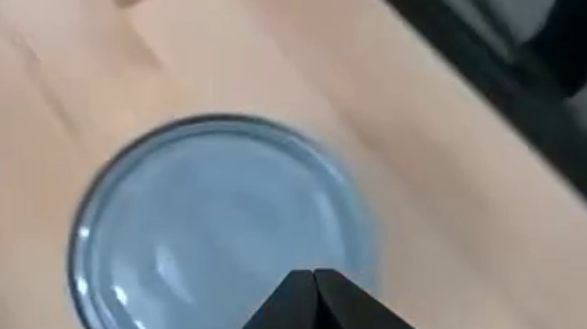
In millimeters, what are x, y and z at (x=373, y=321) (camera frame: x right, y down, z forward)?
(12, 23, 82)

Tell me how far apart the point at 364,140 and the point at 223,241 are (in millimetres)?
78

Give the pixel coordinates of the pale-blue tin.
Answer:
(223, 249)

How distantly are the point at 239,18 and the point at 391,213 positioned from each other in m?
0.102

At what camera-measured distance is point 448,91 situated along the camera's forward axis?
22.5cm

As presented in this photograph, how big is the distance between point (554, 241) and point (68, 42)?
19.8 centimetres

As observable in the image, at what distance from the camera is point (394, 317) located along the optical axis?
84mm

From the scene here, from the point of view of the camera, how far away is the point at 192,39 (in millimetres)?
229

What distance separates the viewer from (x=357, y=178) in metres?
0.206

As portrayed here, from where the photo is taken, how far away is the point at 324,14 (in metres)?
0.239

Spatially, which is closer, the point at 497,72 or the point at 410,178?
the point at 410,178

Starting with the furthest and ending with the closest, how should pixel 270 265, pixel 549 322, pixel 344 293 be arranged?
pixel 549 322
pixel 270 265
pixel 344 293

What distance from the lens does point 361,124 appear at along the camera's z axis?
0.708 feet

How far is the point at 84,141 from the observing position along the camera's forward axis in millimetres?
205

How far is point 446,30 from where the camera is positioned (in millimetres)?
238

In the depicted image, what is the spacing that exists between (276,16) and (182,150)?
98 mm

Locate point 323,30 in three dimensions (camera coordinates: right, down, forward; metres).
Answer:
(0.012, -0.054, 0.235)
